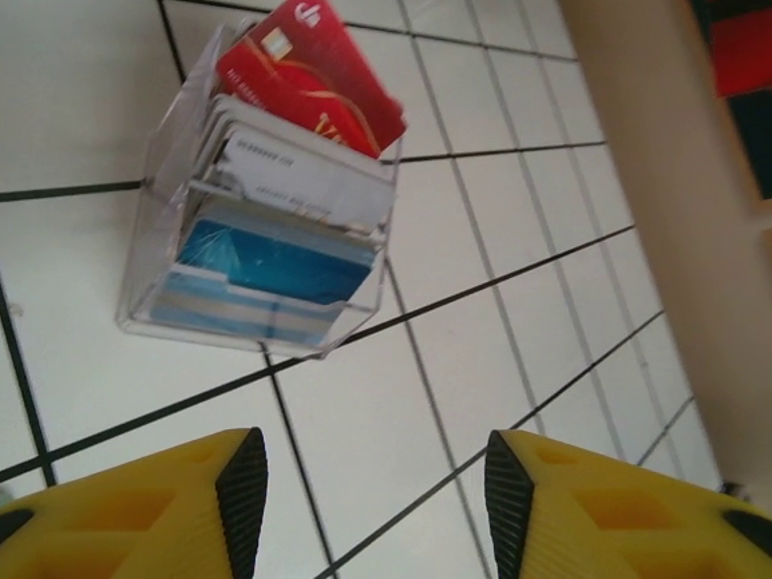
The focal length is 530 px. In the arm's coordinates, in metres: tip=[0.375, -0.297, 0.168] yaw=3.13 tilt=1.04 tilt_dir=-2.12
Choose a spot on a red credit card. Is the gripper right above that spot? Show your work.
Red credit card: pixel (297, 67)
Going straight down, the gripper lands at: (109, 458)
Error right in the image ≈ 0.028 m
Error up in the image ≈ 0.155 m
Image right, in the arm's axes = (cos(yaw), sin(yaw)) = (cos(3.13), sin(3.13)) = (-1.000, 0.012)
Image up, in the arm's axes = (-sin(yaw), cos(yaw)) = (-0.012, -1.000)
Move = error right × image right + error up × image up = 0.028 × (-1.000, 0.012) + 0.155 × (-0.012, -1.000) = (-0.030, -0.155) m
Goal = tip + move = (0.375, -0.297) + (-0.030, -0.155) = (0.345, -0.452) m
Length of the move = √((-0.030)² + (-0.155)²) = 0.158 m
Lined up (within 0.02 m)? 0.158 ≥ 0.02, so no
